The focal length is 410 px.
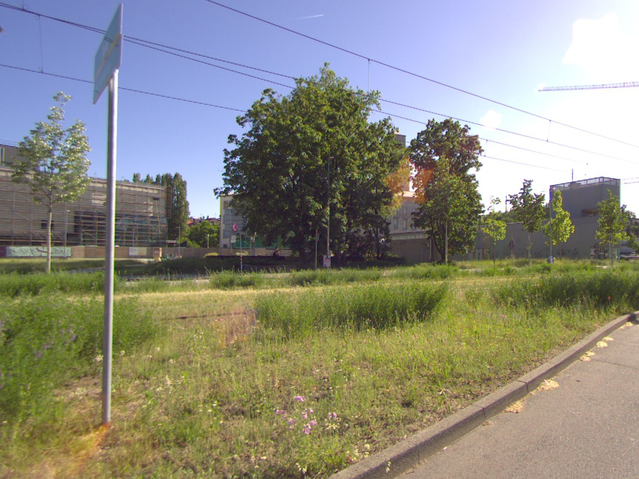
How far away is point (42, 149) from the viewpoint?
1313cm

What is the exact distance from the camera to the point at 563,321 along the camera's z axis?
7391 millimetres

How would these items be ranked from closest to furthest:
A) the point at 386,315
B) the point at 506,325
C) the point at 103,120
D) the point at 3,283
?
the point at 103,120 → the point at 506,325 → the point at 386,315 → the point at 3,283

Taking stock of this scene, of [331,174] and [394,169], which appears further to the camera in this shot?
[394,169]

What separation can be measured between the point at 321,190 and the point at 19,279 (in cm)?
2921

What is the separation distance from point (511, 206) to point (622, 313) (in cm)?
1974

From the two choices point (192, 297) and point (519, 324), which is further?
point (192, 297)

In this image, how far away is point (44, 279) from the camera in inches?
467

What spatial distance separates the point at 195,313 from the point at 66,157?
9.05 meters

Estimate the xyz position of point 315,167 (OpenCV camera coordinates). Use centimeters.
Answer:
(-25, -577, 3464)

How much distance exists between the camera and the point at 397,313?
7.45 metres

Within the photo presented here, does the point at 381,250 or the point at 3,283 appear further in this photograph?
the point at 381,250

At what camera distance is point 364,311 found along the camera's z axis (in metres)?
7.35

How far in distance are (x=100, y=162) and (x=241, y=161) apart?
1089 inches

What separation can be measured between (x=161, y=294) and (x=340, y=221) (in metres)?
23.1

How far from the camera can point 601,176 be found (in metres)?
64.0

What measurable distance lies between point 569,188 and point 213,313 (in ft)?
249

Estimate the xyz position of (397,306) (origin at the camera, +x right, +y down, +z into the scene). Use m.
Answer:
(1.40, 1.14, 7.27)

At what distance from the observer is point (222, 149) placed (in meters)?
31.4

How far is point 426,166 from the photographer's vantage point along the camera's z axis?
4385cm

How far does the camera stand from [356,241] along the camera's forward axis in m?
44.6

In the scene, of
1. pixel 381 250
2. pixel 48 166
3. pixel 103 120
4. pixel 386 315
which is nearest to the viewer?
pixel 103 120

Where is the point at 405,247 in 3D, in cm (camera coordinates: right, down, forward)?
(1216, 111, 5746)
